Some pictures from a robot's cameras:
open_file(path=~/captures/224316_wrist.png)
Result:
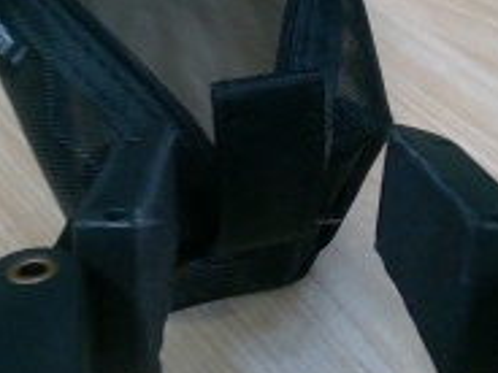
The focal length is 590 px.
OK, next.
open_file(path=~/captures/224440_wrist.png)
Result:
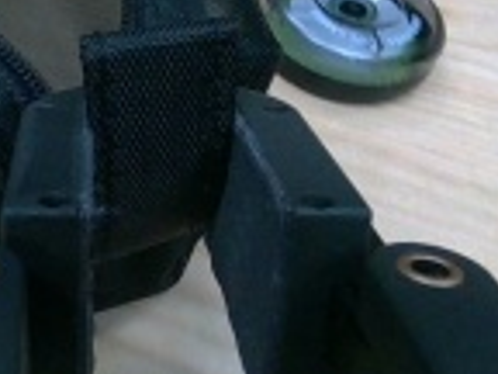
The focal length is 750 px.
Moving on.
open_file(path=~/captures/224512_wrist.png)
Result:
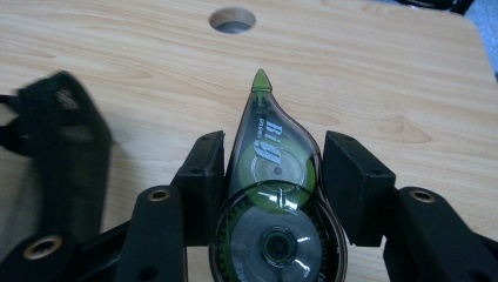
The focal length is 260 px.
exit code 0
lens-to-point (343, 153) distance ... 85mm.
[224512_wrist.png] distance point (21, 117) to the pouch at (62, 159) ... 26mm.
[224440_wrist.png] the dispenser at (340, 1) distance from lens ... 213mm.
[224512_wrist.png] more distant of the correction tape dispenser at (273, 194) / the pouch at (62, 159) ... The pouch.
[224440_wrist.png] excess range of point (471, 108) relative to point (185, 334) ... 64mm.
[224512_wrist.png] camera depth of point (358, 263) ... 142mm.
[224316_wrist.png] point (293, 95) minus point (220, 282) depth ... -52mm.
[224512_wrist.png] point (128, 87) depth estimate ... 215mm.
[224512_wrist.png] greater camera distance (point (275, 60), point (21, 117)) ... Point (275, 60).
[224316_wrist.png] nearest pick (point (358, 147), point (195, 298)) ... Point (358, 147).
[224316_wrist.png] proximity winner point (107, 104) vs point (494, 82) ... Point (107, 104).
